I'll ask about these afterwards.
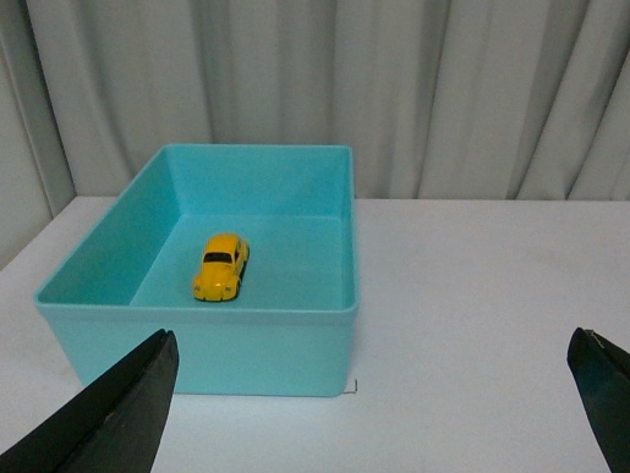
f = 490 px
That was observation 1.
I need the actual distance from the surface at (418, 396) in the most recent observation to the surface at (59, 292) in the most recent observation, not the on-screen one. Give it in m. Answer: It comes to 0.297 m.
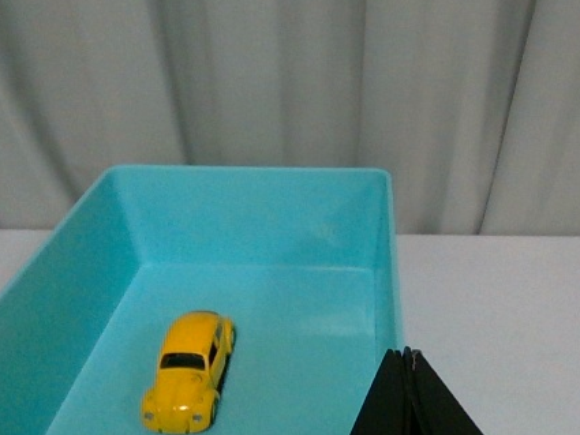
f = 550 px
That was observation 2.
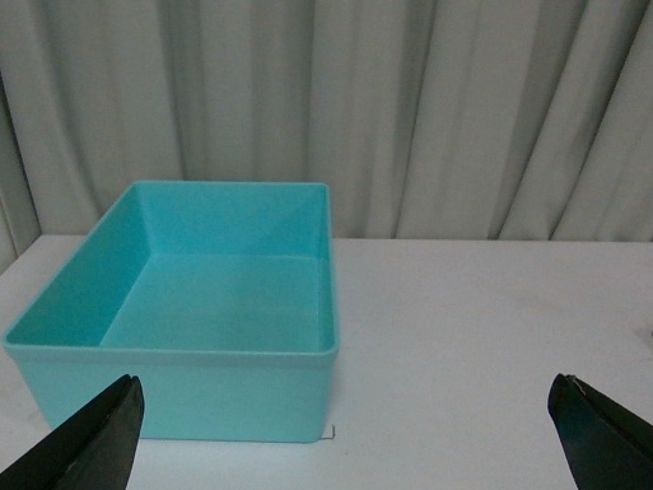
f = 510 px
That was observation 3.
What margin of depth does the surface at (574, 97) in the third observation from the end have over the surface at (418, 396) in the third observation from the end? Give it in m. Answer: Roughly 0.192 m.
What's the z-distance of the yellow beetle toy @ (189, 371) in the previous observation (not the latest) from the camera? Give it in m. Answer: That's 0.362 m.
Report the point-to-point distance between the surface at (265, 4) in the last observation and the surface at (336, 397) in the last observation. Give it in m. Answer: Close to 0.411 m.
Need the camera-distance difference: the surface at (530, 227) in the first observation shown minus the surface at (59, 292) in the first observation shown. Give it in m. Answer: The surface at (530, 227) in the first observation shown is farther by 0.282 m.
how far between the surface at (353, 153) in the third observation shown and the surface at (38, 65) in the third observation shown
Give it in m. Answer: 0.369 m
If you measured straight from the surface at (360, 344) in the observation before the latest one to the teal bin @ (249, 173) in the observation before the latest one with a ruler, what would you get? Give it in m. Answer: Roughly 0.168 m in a straight line.
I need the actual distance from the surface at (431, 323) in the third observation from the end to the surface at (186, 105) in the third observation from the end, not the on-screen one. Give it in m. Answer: ~0.390 m
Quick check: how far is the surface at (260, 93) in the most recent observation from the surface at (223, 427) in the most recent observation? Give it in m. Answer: About 0.380 m.
